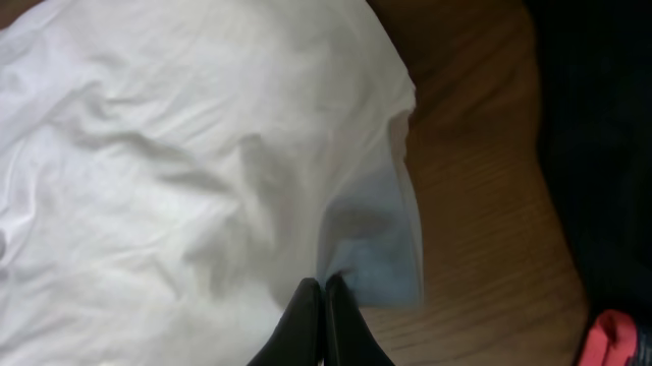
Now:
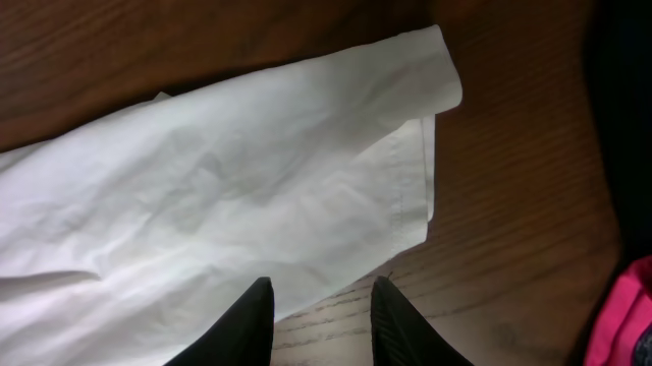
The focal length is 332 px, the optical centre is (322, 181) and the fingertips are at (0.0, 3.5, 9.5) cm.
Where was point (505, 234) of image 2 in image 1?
[491, 290]
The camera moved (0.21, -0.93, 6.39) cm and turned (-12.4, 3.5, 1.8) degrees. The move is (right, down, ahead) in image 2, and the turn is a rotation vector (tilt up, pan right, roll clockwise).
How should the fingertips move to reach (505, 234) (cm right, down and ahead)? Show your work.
Same point in image 1: (491, 290)
Lens distortion: small
Without the rotation = (491, 290) rotated by (12.4, -3.5, -1.8) degrees = (462, 208)
Parallax in x = 462 - 505 = -43 px
Pixels from centre = 462 - 322 = 140 px
Depth = (focal length * move right - pixels from centre * move ahead) / parallax = (332 * 0.21 - 140 * 6.39) / (-43) = (69.72 - 894.6) / (-43) = -824.88 / (-43) = 19.2 cm
Right of the camera = (x - centre x) * depth / focal length = (505 - 322) * 19.2 / 332 = 10.6 cm
Down from the camera = (y - centre y) * depth / focal length = (234 - 181) * 19.2 / 332 = 3.1 cm
Offset = (right, down, depth) - fingertips = (10.6, 3.1, 19.2) - (0.0, 3.5, 9.5) = (10.6, -0.4, 9.7) cm
Would the fingertips close on that exact spot? no
